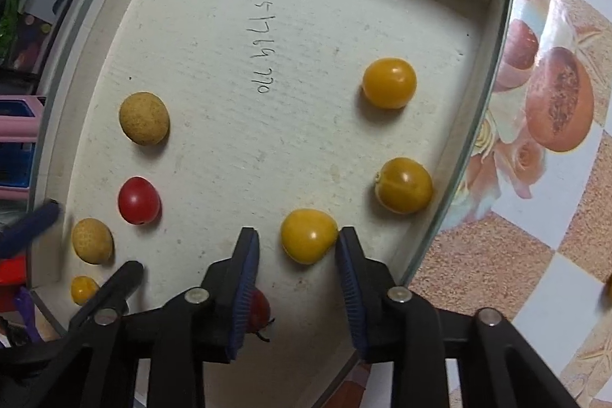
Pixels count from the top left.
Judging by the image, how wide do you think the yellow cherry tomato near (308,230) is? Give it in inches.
From the image, the width of the yellow cherry tomato near (308,230) is estimated at 0.8 inches.
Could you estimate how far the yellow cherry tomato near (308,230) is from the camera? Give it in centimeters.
Along the camera's viewing axis, the yellow cherry tomato near (308,230) is 11.6 centimeters out.
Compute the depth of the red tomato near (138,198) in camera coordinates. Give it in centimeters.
Looking through the camera, the red tomato near (138,198) is about 13.5 centimeters away.
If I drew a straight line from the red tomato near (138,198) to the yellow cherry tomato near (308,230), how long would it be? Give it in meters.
The estimated distance from the yellow cherry tomato near (308,230) to the red tomato near (138,198) is 0.084 meters.
